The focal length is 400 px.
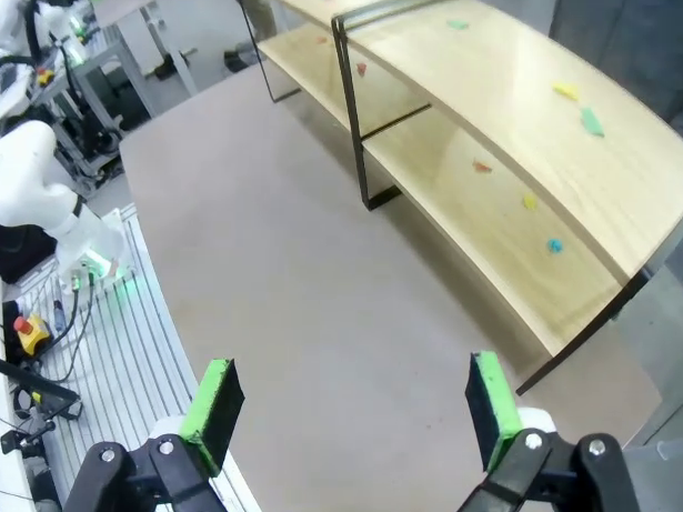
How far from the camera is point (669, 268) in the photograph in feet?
4.555

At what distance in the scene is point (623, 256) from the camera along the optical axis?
9.73 inches

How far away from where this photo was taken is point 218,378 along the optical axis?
0.121 meters

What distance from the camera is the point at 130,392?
73.5 cm

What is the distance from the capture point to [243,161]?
822mm

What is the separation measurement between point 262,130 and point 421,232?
0.441 m

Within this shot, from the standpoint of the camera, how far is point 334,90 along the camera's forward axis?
651 mm

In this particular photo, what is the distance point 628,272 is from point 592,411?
357 millimetres

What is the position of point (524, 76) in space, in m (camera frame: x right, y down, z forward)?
(0.189, -0.187, 0.357)

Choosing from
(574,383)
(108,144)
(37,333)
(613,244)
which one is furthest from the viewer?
(108,144)

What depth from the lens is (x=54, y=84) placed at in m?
1.523

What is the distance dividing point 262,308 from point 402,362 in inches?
9.51

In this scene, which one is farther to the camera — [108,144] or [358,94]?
[108,144]

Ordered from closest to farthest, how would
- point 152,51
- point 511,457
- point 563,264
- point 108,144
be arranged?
point 511,457 < point 563,264 < point 108,144 < point 152,51

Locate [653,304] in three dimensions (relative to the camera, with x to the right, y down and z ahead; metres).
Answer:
(1.323, 0.198, 1.326)

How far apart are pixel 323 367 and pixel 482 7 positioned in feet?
1.837

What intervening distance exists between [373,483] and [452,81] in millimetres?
500

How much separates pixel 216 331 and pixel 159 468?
578 millimetres

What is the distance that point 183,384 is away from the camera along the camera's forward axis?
73.2cm

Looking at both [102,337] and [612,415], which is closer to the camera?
[612,415]

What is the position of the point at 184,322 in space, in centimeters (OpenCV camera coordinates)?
(-26.9, 11.4, 64.9)

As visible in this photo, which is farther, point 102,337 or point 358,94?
point 102,337

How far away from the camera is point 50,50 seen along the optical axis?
1.761 metres
